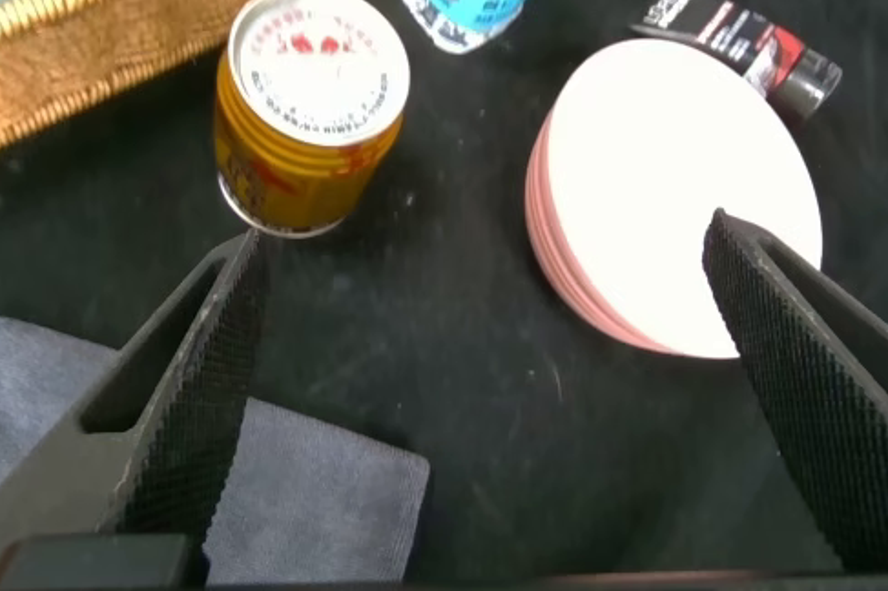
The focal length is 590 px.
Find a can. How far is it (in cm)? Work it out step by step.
Position in the image: (314, 68)
Edges: (218, 93), (397, 129)
Size in pixels = sqrt((397 - 218)^2 + (129 - 93)^2) = 183 px
Actual size ≈ 5.9 cm
Depth = focal length * actual size / size in pixels = 590 * 5.9 / 183 = 19.0 cm
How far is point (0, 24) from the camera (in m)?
0.183
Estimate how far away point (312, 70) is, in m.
0.189
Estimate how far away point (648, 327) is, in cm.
23.4
